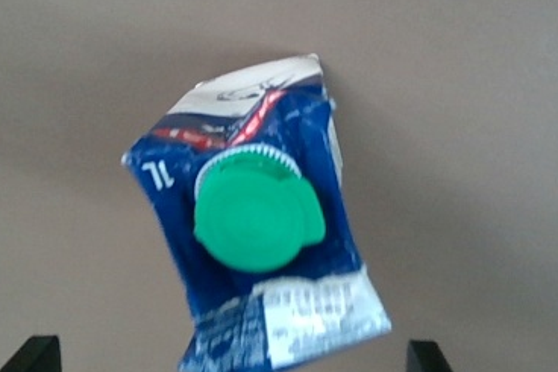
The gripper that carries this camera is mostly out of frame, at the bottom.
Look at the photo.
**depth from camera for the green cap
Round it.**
The green cap sits about 6 inches away.

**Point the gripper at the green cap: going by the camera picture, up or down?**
Up, toward the green cap.

